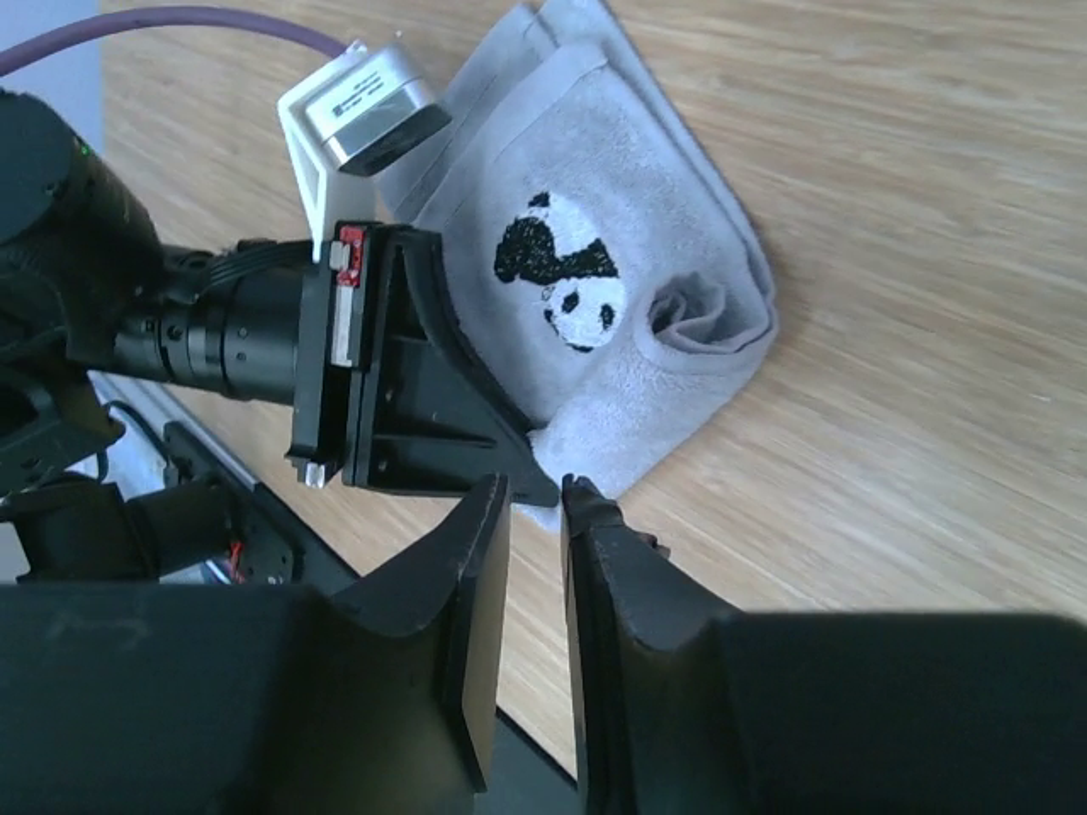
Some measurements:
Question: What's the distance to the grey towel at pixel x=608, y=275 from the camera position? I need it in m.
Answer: It's about 0.253 metres away.

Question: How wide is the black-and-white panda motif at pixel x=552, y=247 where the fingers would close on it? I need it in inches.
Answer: I'd estimate 1.4 inches.

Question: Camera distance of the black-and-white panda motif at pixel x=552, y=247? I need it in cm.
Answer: Somewhere near 26.5 centimetres.

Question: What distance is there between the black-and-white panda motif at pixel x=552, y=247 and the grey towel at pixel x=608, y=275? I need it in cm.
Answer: It's about 2.8 centimetres.

